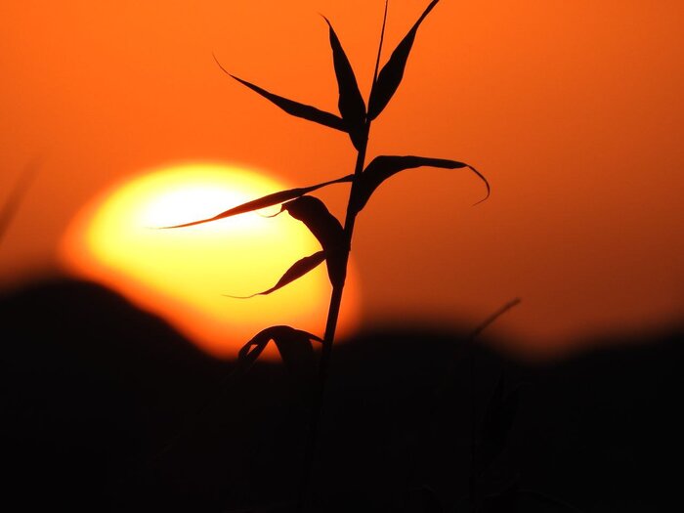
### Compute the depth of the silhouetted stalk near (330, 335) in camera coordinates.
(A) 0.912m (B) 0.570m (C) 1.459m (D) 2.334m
C

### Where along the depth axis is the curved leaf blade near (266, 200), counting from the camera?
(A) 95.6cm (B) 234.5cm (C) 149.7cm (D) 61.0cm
C

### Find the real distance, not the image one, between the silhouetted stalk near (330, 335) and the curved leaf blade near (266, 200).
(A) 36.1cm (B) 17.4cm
B

